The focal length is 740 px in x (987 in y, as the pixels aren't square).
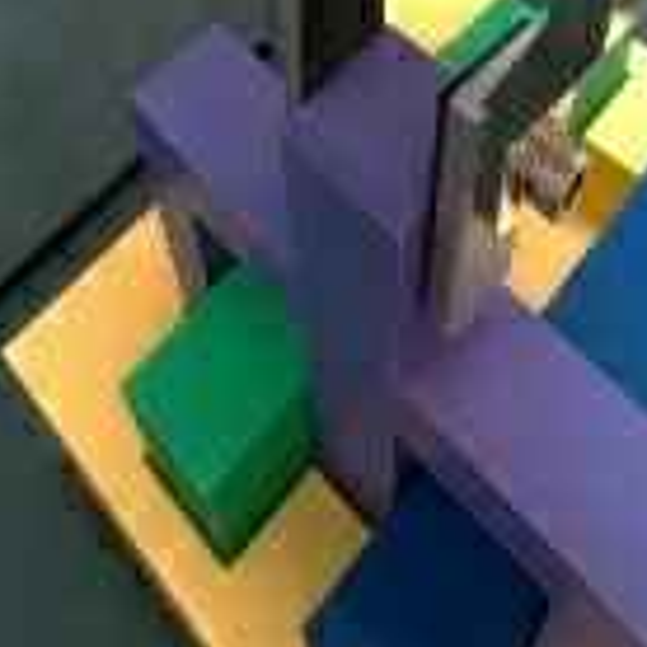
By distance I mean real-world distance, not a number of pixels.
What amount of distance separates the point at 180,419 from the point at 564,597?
0.100 metres

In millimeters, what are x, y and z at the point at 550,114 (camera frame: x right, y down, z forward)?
(36, -25, 117)

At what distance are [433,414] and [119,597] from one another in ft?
0.508

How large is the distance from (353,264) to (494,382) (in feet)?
0.117

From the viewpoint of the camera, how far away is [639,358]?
0.186 m

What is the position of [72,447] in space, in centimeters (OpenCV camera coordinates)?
(-7.6, 2.8, 22.4)

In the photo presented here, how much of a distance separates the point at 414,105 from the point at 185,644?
16.8 cm

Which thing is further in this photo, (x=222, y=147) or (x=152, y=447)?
(x=152, y=447)

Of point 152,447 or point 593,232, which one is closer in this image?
point 152,447

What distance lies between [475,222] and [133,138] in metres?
0.254

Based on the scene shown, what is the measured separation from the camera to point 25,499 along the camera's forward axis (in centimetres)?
27.8

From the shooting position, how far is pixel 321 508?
0.207 metres

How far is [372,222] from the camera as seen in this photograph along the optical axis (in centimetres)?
12.8

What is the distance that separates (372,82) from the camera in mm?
141

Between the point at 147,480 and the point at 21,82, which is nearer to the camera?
the point at 147,480

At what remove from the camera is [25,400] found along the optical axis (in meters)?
0.299

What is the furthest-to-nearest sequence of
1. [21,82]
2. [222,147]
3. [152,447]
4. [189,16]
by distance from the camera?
[189,16]
[21,82]
[152,447]
[222,147]

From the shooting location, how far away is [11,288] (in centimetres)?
32.7

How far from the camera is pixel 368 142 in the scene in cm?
13.4

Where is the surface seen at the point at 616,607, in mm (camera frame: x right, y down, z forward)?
(53, 38, 128)

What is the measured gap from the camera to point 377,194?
5.04 inches

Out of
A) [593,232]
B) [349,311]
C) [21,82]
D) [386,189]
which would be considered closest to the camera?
[386,189]

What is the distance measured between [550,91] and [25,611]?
0.227 metres
